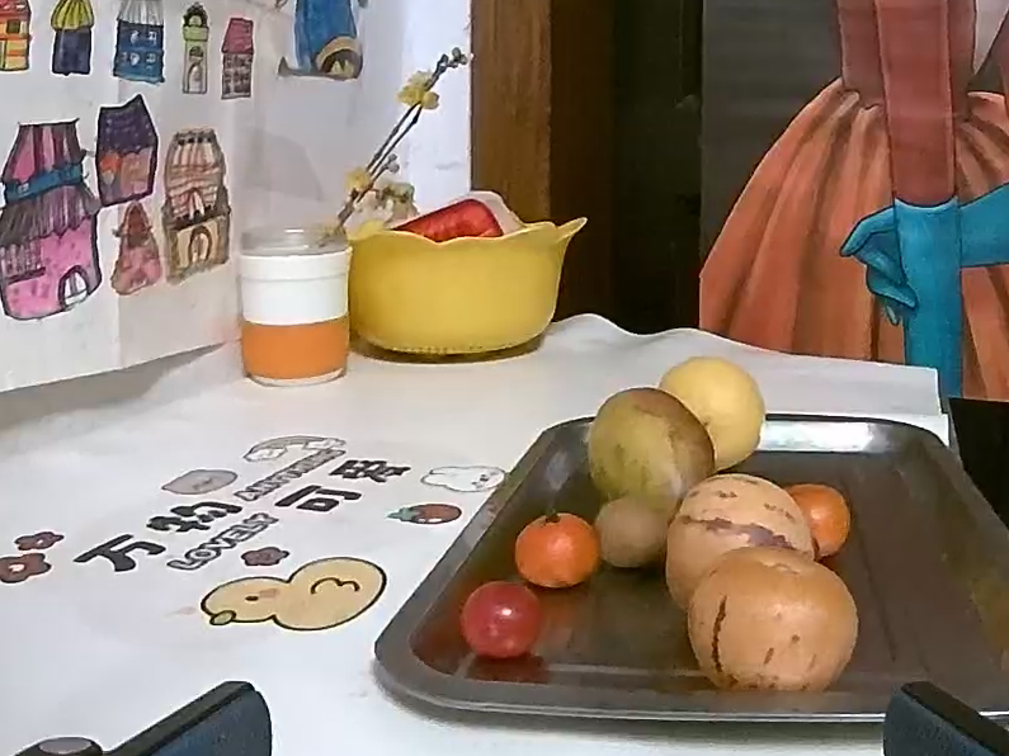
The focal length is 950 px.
If a gradient fades the image to black at its top edge, which of the white-and-orange cup or the cherry tomato at <500, 617> would be dimmed more?
Answer: the white-and-orange cup
After mirroring the image horizontally, which of the two has the smaller x coordinate, the green-brown mango or the white-and-orange cup?
Answer: the green-brown mango
Working rightmost-first in the camera view, which should be grasped before the other, the cherry tomato at <500, 617> or the white-and-orange cup?
Answer: the cherry tomato
